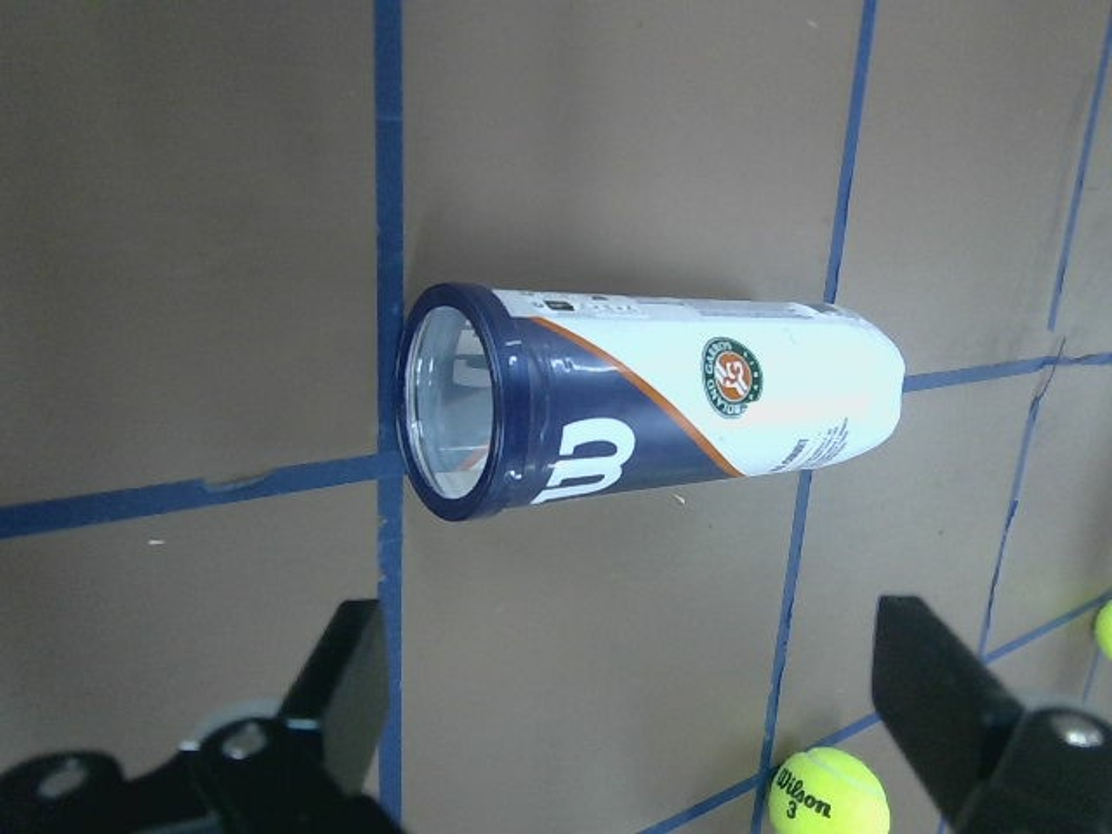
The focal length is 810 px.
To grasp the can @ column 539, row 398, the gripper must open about 0.067 m.
